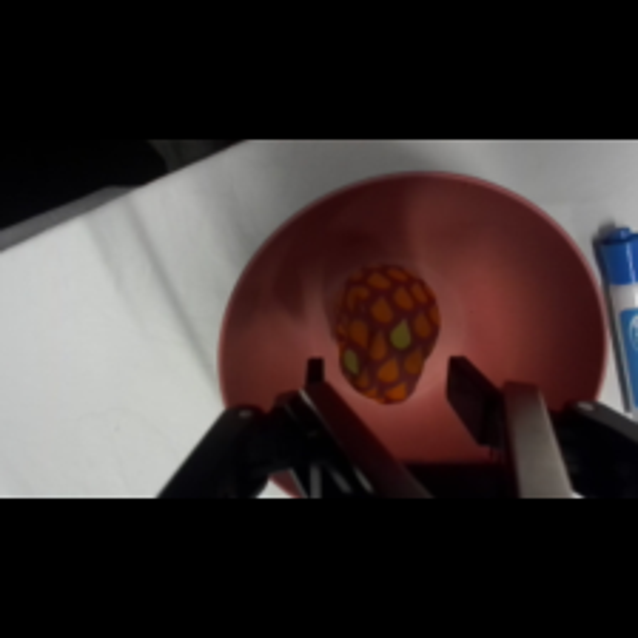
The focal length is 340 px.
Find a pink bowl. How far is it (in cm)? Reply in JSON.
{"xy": [516, 297], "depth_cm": 17.7}
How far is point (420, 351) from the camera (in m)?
0.16
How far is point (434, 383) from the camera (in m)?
0.22
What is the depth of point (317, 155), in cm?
18.6
